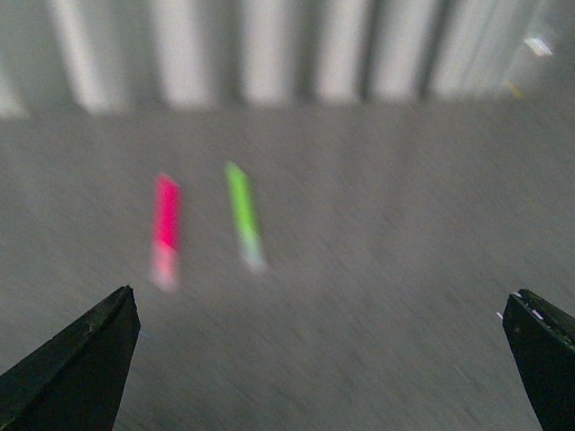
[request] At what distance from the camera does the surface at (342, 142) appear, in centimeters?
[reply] 56.9 cm
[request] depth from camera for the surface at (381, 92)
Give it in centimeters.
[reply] 64.5 cm
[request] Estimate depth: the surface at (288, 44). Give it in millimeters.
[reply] 585 mm
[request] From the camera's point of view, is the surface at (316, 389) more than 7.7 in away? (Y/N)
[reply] Y
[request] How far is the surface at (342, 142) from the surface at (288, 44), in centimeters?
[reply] 15.2 cm
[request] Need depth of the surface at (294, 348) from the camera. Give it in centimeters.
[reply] 34.6 cm
